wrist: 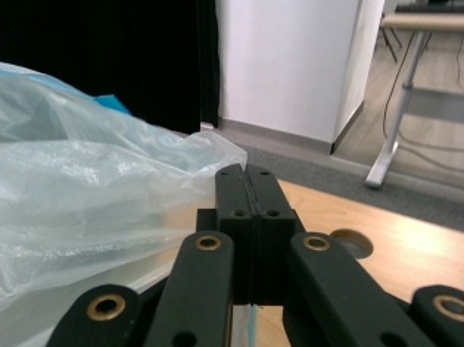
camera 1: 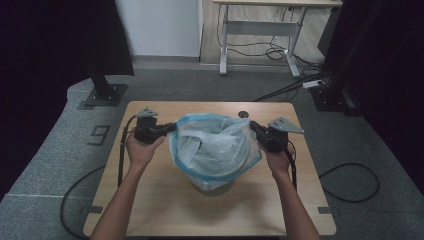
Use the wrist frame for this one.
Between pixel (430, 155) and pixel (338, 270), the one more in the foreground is pixel (338, 270).
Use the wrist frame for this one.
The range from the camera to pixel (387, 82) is 9.6 ft.
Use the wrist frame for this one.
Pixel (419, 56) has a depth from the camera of 5.0 ft.
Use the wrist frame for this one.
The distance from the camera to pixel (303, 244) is 0.2 ft.
